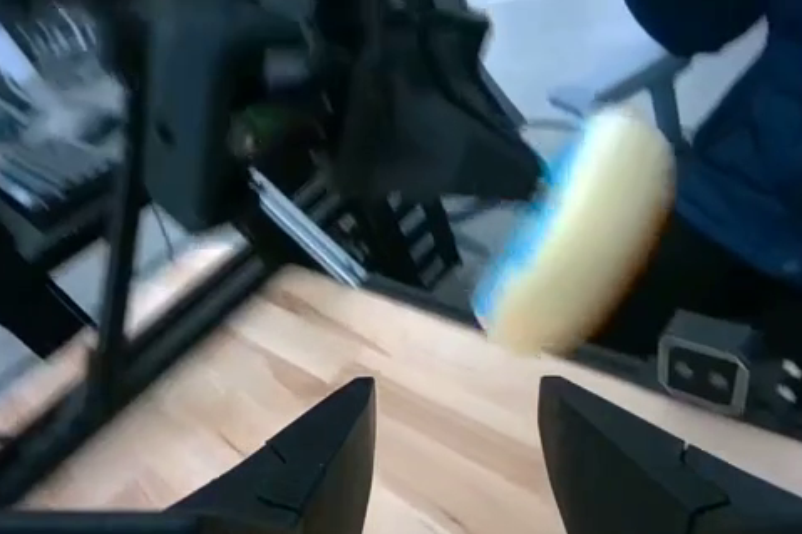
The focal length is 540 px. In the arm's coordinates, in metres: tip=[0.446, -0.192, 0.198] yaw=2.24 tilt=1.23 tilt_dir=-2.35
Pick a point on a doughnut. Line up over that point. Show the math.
Doughnut: pixel (583, 231)
Going straight down, the gripper lands: below the image
Offset right in the image ≈ 0.036 m
Offset up in the image ≈ 0.048 m
Image right, in the arm's axes = (cos(yaw), sin(yaw)) = (cos(2.24), sin(2.24)) = (-0.620, 0.784)
Image up, in the arm's axes = (-sin(yaw), cos(yaw)) = (-0.784, -0.620)
Move = offset right * image right + offset up * image up = 0.036 * (-0.620, 0.784) + 0.048 * (-0.784, -0.620) = (-0.060, -0.002) m
New position = tip + move = (0.446, -0.192) + (-0.060, -0.002) = (0.386, -0.194) m
Length of the move = sqrt((-0.060)^2 + (-0.002)^2) = 0.060 m
Lined up to begin with (within 0.02 m)? 0.060 >= 0.02, so no
